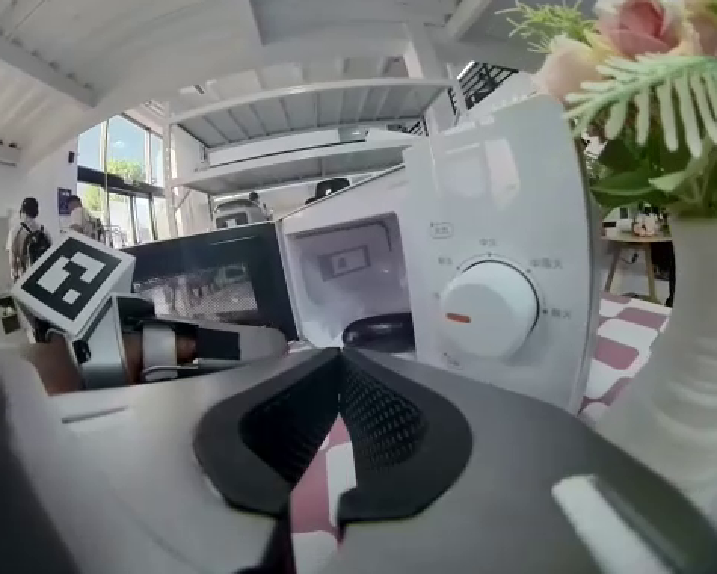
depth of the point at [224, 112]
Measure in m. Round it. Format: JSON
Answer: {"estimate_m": 1.00}
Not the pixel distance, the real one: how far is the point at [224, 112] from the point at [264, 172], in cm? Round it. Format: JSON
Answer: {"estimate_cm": 48}
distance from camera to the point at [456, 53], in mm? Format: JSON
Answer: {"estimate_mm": 1453}
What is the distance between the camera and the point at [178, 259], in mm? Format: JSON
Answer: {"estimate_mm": 324}
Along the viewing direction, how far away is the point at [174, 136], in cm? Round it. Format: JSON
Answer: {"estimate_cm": 98}
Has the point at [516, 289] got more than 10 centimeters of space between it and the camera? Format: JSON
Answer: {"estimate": false}
